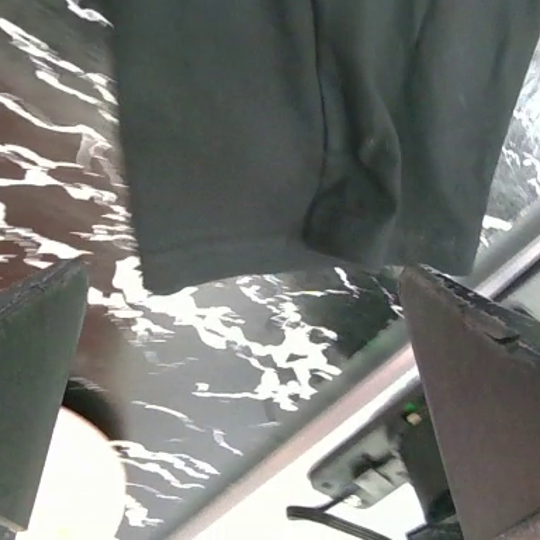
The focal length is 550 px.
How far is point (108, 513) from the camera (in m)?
0.374
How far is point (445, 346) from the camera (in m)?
0.121
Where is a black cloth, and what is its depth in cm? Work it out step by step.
Position in the image: (328, 26)
Opposite edges: (117, 78), (522, 78)
Size in pixels = 522 - 117 = 405 px
True size ~ 19.3 cm
Distance = focal length * true size / size in pixels = 550 * 19.3 / 405 = 26.2 cm
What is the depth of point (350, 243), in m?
0.305
